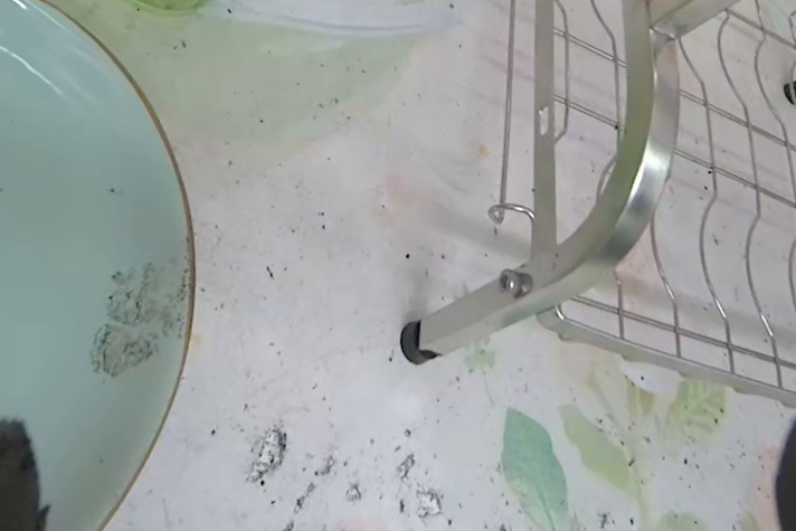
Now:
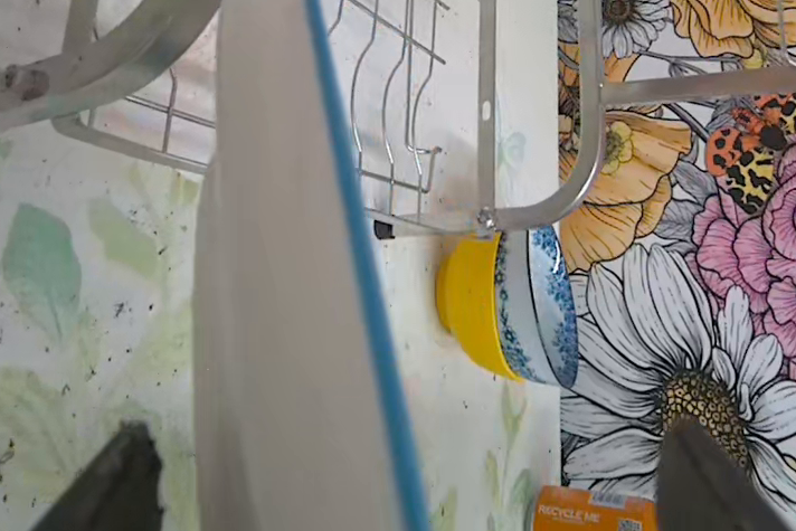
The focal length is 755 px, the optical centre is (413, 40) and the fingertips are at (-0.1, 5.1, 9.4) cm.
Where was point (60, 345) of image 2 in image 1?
out of view
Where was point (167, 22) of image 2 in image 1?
[616, 226]
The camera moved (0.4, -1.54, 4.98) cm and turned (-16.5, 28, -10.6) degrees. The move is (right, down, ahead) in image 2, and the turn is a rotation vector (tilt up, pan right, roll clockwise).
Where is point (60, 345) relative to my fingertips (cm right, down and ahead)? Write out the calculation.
Same point in image 1: out of view, so can't triangulate
Depth by eye ~ 29.3 cm
Right of the camera ~ -13.7 cm
Down from the camera ~ 11.1 cm
From the fingertips = (right, down, depth) - fingertips = (-13.7, 11.1, 29.3) - (-0.1, 5.1, 9.4) = (-13.6, 6.0, 19.9) cm
If I closed now, would that point be between the fingertips? no
